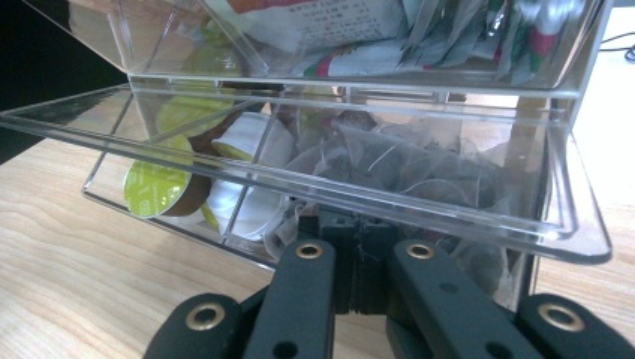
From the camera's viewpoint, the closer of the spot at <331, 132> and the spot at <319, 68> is the spot at <319, 68>.
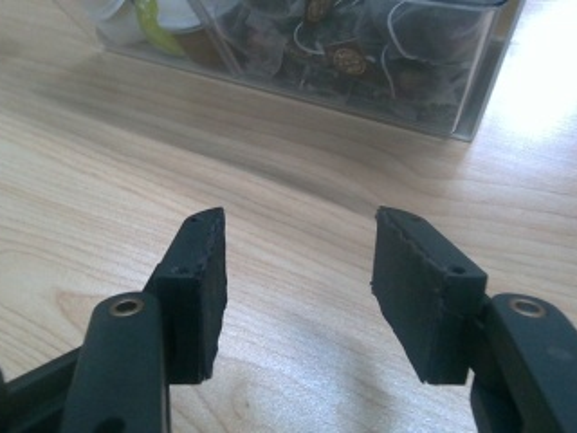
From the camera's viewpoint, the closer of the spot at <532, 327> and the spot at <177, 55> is the spot at <532, 327>.
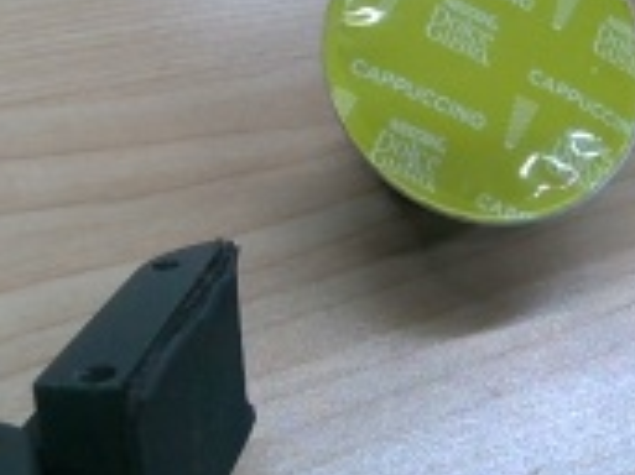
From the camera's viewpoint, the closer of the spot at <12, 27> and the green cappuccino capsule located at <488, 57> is the green cappuccino capsule located at <488, 57>.
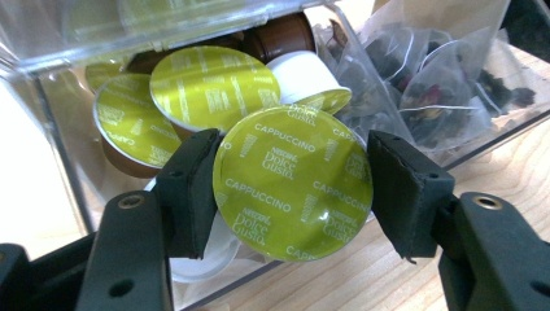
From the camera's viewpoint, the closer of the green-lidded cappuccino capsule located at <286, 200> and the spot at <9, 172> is the green-lidded cappuccino capsule located at <286, 200>.
